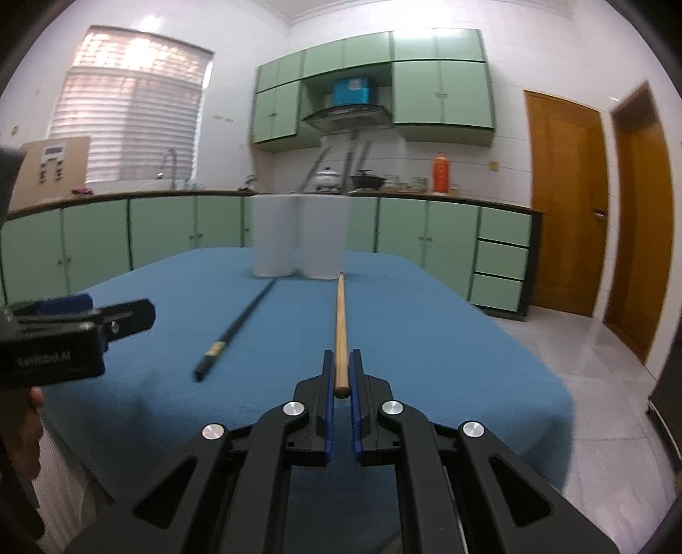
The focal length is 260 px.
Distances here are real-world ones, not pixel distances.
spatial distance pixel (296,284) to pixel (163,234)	1.47 m
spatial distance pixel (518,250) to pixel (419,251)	0.74 m
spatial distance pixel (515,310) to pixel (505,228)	0.59 m
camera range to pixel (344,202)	0.37 m
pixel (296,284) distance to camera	0.36 m
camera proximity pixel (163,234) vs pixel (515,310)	pixel (163,234)
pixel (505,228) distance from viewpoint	1.49 m
